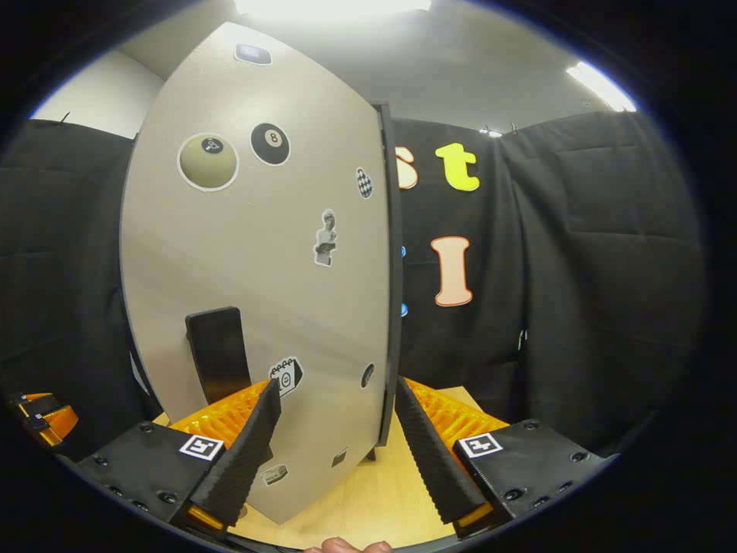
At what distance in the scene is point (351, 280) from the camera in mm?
303

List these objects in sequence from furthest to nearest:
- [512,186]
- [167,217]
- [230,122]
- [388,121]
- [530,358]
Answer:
[512,186] → [530,358] → [388,121] → [230,122] → [167,217]

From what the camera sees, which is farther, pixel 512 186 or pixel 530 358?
pixel 512 186

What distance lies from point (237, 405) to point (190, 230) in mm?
128

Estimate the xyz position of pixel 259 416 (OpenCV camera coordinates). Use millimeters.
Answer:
(-54, 84, 99)

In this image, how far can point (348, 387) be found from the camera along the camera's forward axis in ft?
1.028

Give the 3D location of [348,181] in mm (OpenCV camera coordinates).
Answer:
(-23, -136, 289)

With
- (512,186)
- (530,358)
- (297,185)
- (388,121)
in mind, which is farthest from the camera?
(512,186)

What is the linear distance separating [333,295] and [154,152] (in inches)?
9.31

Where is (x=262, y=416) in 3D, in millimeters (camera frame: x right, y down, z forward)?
(-54, 86, 103)

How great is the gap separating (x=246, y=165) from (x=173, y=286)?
0.121 meters

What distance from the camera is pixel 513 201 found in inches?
37.49

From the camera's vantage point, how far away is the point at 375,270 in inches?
13.96

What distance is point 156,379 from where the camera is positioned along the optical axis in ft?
0.321

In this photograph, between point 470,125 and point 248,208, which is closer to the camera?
point 248,208

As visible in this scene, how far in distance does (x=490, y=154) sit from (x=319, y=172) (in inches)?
48.28

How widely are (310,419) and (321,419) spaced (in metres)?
0.024

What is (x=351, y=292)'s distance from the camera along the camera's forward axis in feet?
0.997

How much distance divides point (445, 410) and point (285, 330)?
0.522 ft

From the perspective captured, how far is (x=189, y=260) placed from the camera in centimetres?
12.7

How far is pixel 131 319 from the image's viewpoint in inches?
3.54

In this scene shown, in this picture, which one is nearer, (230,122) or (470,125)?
(230,122)

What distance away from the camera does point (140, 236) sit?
9.5cm
